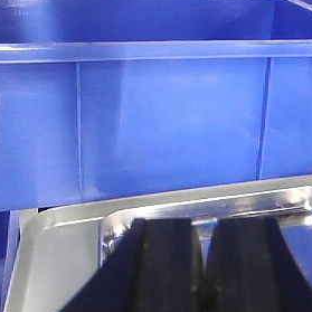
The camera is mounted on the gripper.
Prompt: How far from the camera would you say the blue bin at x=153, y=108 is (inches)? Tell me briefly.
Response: From the lens, the blue bin at x=153, y=108 is about 21.7 inches away.

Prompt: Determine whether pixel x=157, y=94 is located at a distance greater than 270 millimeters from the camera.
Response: Yes

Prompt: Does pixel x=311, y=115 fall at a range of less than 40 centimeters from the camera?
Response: No

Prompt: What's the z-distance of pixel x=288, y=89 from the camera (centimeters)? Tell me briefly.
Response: Pixel x=288, y=89 appears at a camera distance of 56.9 centimeters.

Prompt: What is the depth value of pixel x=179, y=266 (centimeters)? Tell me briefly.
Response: Relative to the camera, pixel x=179, y=266 sits at a depth of 9.9 centimeters.

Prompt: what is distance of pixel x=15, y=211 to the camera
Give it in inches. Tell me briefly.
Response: From the lens, pixel x=15, y=211 is about 22.6 inches away.

